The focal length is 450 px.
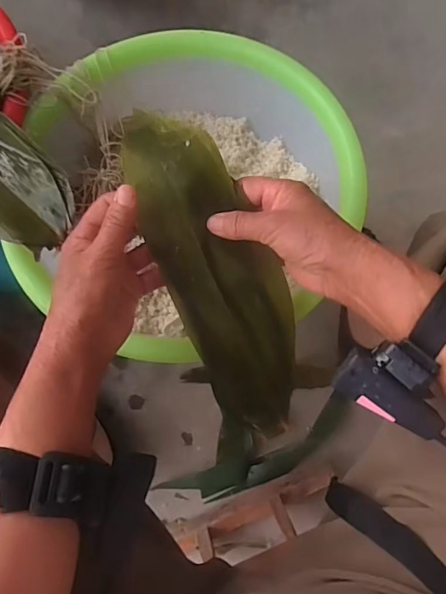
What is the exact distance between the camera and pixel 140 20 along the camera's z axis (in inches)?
41.06

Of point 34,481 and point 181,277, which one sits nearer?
point 34,481

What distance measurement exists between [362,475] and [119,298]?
25.7 centimetres

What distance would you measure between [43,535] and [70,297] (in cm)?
14.7

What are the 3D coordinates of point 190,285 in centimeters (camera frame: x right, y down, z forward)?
(-2.8, -1.0, 38.1)

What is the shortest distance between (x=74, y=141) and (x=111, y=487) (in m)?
0.42

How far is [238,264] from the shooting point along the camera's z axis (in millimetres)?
384

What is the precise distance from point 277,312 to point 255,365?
0.05 meters

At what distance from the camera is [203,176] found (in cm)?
35.7

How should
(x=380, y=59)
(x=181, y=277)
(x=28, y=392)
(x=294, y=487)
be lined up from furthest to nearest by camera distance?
(x=380, y=59), (x=294, y=487), (x=181, y=277), (x=28, y=392)

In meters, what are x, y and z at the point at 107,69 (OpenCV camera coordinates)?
(-0.134, -0.266, 0.525)

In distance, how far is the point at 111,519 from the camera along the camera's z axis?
11.71 inches

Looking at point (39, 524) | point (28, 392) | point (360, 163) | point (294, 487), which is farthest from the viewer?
point (294, 487)

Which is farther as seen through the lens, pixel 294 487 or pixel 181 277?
pixel 294 487

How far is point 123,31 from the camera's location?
3.411ft

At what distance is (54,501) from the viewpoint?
261mm

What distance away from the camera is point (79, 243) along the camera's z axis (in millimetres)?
340

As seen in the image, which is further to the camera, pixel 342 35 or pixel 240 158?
pixel 342 35

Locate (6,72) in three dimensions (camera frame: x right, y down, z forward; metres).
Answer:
(-0.230, -0.239, 0.477)

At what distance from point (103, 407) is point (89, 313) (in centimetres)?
50.7

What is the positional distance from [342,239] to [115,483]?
0.740ft

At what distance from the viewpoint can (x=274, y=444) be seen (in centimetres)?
76.1

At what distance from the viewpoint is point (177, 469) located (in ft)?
2.46
